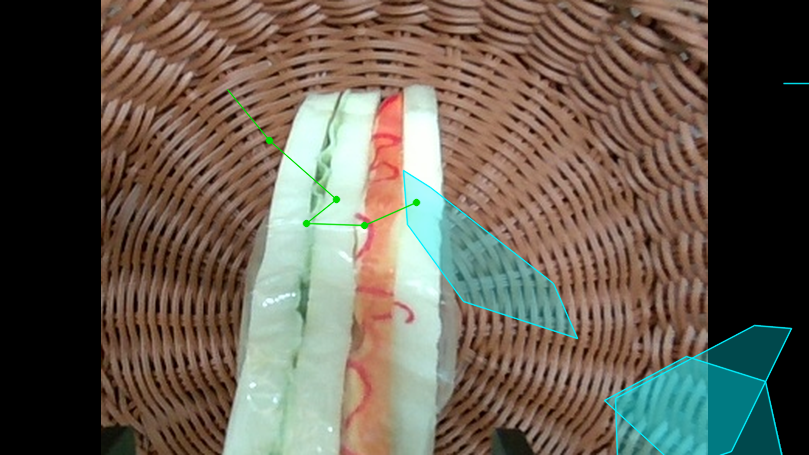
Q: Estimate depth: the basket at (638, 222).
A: 23.6 centimeters
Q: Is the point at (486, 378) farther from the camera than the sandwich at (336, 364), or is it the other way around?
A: the point at (486, 378)
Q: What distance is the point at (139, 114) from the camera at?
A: 21.4 centimeters
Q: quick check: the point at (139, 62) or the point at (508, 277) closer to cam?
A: the point at (139, 62)
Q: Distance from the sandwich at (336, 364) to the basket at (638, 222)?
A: 14.6 centimeters
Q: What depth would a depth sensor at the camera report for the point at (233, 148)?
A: 22.4 centimeters
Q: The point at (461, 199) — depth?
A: 22.8 centimeters
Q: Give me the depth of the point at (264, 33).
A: 21.9 centimeters
